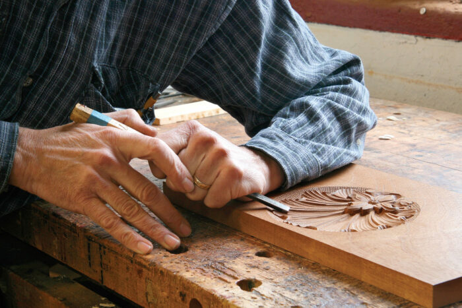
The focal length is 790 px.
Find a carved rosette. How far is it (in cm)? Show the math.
Pixel: (347, 209)
Edge pixels: (273, 210), (420, 210)
Apparent size = 420 − 273 = 147 px
True size ≈ 14.0 cm
Distance = focal length × true size / apparent size = 790 × 14.0 / 147 = 75.2 cm
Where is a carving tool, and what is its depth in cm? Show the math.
Pixel: (107, 121)
Edge pixels: (74, 107), (288, 210)
Apparent size = √((288 − 74)² + (210 − 107)²) = 237 px
True size ≈ 22.6 cm
Distance = focal length × true size / apparent size = 790 × 22.6 / 237 = 75.3 cm
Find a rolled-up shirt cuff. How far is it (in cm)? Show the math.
Pixel: (287, 155)
Edge pixels: (258, 132), (318, 177)
Apparent size = √((318 − 258)² + (177 − 132)²) = 75 px
True size ≈ 7.8 cm
Distance = focal length × true size / apparent size = 790 × 7.8 / 75 = 82.2 cm
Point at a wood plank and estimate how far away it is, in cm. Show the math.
Pixel: (186, 112)
Edge pixels: (156, 117), (226, 111)
Apparent size = √((226 − 156)² + (117 − 111)²) = 70 px
True size ≈ 10.5 cm
Distance = focal length × true size / apparent size = 790 × 10.5 / 70 = 118.5 cm
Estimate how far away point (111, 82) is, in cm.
89.7
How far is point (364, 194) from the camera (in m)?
0.794
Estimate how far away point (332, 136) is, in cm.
88.1
